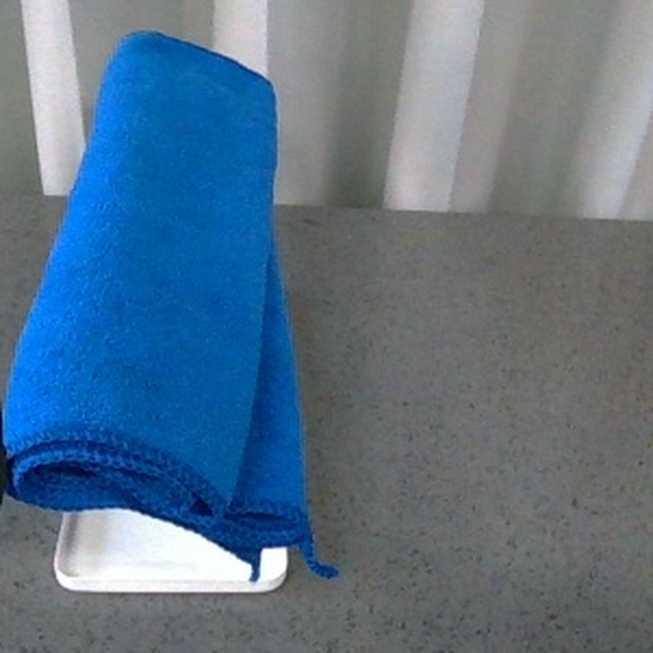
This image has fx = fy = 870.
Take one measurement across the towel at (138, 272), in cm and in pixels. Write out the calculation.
Real size: about 27.2 cm
Opposite edges: (112, 56), (178, 592)
Size in pixels = sqrt((178 - 112)^2 + (592 - 56)^2) = 540 px
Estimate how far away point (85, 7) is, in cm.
62.0
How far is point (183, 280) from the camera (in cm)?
35.6
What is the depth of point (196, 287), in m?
0.356
